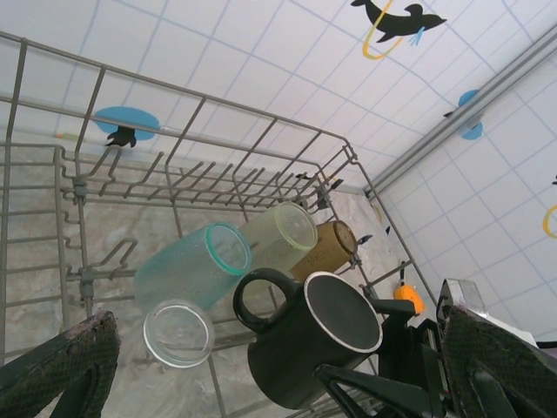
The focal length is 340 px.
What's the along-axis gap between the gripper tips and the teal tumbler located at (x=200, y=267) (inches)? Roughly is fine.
7 inches
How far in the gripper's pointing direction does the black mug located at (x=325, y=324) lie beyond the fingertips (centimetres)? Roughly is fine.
12 centimetres
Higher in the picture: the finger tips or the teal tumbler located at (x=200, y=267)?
the teal tumbler located at (x=200, y=267)
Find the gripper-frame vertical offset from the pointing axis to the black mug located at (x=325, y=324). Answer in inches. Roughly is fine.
5 inches down
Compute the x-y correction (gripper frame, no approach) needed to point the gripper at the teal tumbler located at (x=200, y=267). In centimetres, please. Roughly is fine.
7 centimetres to the left, then 10 centimetres down
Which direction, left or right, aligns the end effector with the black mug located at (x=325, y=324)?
right
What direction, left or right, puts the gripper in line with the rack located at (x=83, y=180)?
left
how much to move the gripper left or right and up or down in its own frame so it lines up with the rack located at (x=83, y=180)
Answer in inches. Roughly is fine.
9 inches to the left, then 3 inches down
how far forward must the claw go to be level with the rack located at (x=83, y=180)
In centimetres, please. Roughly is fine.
28 centimetres
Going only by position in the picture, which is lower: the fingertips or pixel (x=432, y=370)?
pixel (x=432, y=370)
